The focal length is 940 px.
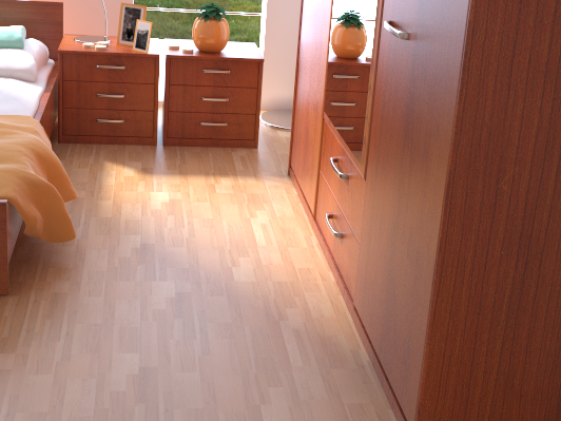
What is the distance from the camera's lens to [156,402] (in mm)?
2340

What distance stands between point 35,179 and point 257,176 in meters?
1.26

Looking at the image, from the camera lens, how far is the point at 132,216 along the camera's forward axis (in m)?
3.46

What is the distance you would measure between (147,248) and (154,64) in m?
1.23

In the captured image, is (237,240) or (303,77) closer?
(237,240)

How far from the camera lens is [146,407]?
2316 mm

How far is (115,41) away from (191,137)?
0.57m

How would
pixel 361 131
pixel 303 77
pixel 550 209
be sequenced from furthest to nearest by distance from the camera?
pixel 303 77 → pixel 361 131 → pixel 550 209

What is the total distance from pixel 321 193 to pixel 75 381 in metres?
1.26

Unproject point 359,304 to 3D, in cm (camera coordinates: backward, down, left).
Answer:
(-273, 27, -23)

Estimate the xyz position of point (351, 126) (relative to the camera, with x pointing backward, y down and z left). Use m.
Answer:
(-2.83, -0.26, -0.22)

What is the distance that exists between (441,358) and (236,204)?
169 cm

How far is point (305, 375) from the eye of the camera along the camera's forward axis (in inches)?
98.6

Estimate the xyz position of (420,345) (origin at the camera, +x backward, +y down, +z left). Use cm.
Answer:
(-214, 31, -32)

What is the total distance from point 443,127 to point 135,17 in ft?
8.27

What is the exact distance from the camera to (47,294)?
284cm

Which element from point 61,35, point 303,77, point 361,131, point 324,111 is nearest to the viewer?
point 361,131

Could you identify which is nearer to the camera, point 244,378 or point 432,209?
point 432,209

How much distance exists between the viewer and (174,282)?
2973mm

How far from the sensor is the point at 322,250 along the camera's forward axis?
3.29 m

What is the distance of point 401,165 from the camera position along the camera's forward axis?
2.31 meters

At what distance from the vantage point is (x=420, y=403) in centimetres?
213

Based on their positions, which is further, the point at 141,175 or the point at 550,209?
the point at 141,175
